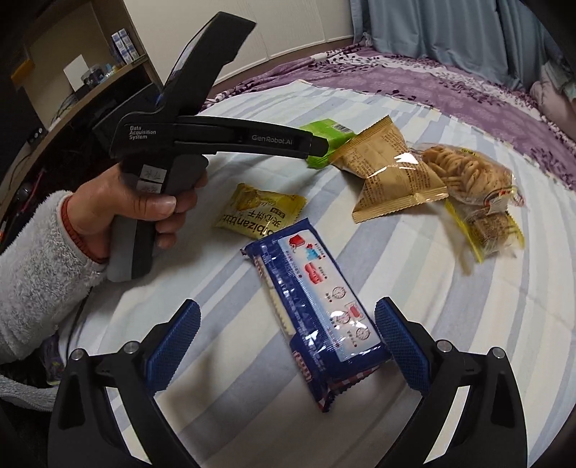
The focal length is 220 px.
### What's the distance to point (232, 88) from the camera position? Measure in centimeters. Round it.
66 cm

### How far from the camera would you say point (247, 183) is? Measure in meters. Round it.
0.23 m

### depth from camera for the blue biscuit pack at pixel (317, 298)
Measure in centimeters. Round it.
12 cm

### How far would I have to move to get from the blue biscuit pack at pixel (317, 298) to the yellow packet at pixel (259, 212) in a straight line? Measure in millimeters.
90 mm

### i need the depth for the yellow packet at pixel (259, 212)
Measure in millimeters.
181 mm

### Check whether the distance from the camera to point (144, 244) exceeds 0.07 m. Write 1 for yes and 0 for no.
1

